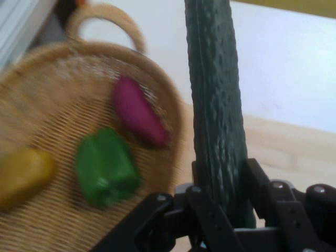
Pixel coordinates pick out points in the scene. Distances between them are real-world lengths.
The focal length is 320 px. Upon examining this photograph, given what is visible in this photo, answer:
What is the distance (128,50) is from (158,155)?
15.2 cm

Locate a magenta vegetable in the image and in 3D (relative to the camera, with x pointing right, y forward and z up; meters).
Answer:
[139, 112], at (-0.038, 0.415, 0.017)

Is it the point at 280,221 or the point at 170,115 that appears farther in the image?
the point at 170,115

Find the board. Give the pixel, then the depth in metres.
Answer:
(294, 147), 0.437 metres

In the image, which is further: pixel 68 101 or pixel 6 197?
pixel 68 101

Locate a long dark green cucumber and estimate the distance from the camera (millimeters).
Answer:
[215, 100], 172 millimeters

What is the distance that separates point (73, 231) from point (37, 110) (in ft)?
0.58

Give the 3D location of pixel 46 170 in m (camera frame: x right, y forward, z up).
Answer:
(-0.146, 0.384, -0.054)

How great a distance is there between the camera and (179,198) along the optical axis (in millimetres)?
143

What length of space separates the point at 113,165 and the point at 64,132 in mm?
118

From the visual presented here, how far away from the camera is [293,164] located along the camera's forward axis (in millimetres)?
425

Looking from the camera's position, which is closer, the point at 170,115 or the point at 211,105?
the point at 211,105

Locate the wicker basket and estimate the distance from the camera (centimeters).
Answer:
(42, 105), 45.1 centimeters

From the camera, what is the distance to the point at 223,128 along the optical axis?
168 millimetres

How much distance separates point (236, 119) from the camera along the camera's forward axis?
0.17 m

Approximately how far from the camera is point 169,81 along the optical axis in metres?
0.42

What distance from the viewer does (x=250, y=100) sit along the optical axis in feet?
1.63

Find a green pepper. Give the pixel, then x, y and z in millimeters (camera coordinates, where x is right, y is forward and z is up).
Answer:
[105, 165], at (-71, 363, -46)

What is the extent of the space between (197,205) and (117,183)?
0.25m

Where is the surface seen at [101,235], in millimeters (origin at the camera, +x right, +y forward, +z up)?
(-80, 379, -130)

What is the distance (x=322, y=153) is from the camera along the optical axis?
0.43m

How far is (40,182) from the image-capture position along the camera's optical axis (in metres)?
0.38
